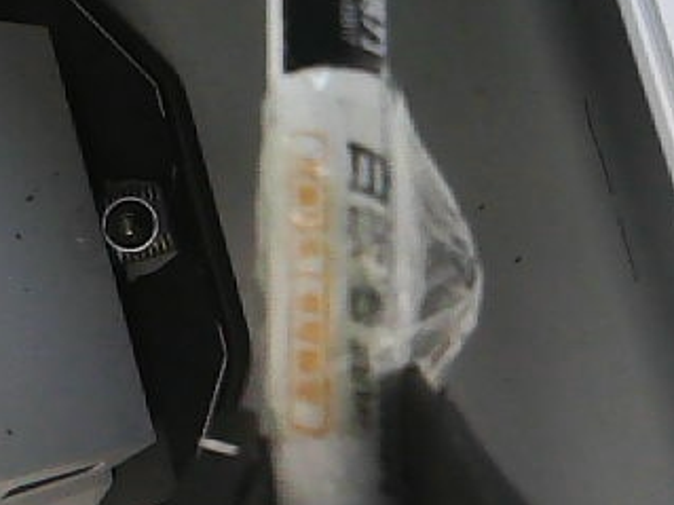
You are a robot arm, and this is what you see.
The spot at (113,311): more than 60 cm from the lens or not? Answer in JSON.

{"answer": true}

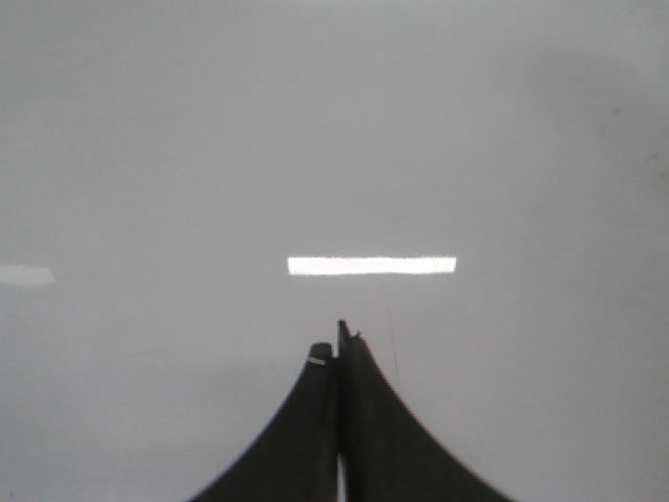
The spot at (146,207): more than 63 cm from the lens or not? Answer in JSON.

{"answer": false}

